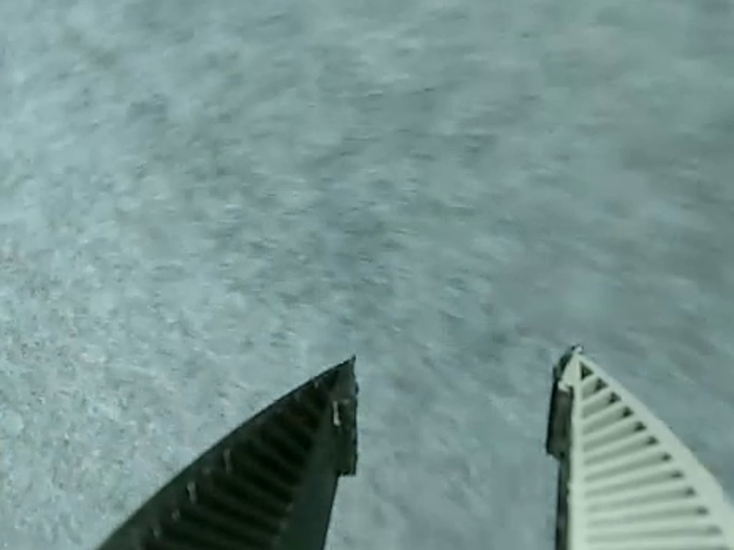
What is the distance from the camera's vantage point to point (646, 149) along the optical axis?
0.176 meters

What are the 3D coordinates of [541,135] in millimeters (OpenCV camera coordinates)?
(45, -36, 183)

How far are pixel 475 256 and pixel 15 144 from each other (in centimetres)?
14.8

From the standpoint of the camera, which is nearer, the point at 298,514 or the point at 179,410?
the point at 298,514

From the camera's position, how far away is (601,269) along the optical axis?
0.595 ft

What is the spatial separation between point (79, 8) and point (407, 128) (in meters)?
0.108

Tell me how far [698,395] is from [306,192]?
0.382 feet

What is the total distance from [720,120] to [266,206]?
4.76 inches

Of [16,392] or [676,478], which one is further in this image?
[16,392]

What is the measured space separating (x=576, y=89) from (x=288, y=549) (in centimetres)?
13.5

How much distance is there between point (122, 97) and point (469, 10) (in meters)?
0.105

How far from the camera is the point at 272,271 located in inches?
8.14

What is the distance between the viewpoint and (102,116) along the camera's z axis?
219mm

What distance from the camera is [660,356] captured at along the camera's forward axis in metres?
0.179

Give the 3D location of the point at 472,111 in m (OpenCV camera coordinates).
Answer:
(0.028, -0.043, 0.188)

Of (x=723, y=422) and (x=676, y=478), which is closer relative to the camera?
(x=676, y=478)

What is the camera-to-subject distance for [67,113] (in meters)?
0.222

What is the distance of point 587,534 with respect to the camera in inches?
3.35

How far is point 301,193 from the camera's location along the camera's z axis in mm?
203

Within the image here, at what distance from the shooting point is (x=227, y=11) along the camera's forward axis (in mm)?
205

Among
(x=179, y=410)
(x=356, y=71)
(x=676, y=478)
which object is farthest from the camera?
(x=179, y=410)

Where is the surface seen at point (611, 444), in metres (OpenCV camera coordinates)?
(0.035, 0.025, 0.102)

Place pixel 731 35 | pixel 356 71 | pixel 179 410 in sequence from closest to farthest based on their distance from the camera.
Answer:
pixel 731 35, pixel 356 71, pixel 179 410
